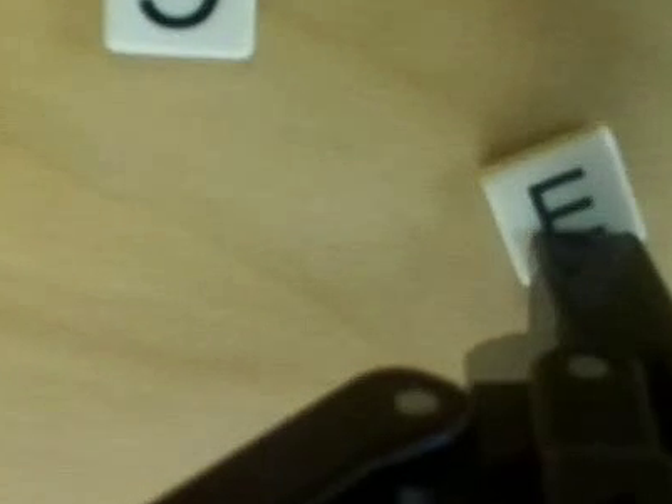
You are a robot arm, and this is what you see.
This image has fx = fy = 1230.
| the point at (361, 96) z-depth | 16.4 centimeters |
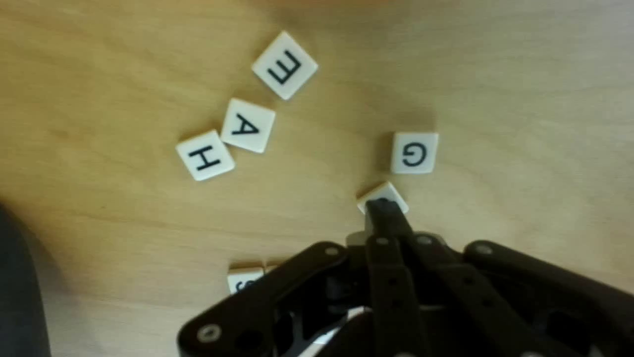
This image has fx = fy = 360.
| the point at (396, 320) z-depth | 8.1 centimeters |
